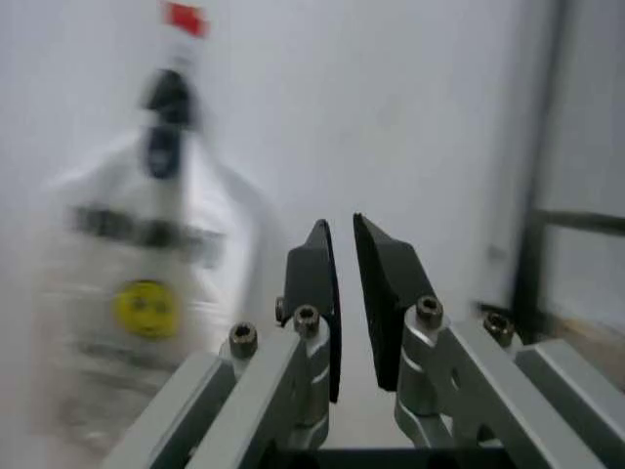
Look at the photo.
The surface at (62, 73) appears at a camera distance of 480 millimeters.
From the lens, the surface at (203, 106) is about 485 millimeters away.
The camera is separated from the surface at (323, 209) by 499 millimeters.
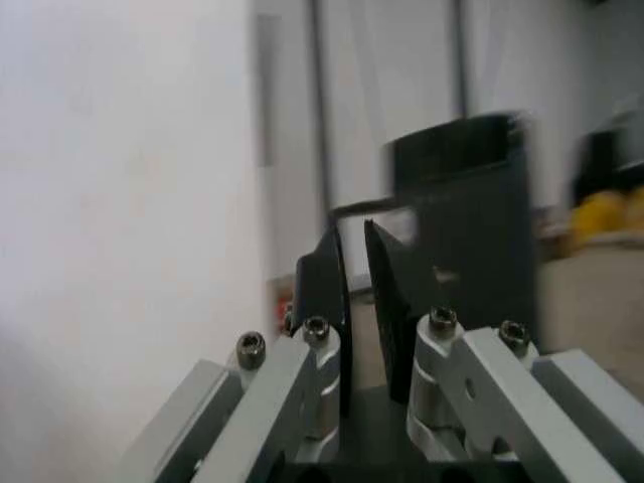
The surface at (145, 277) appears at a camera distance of 474 millimeters.
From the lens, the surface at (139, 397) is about 466 millimeters away.
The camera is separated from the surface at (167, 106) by 492 millimeters.
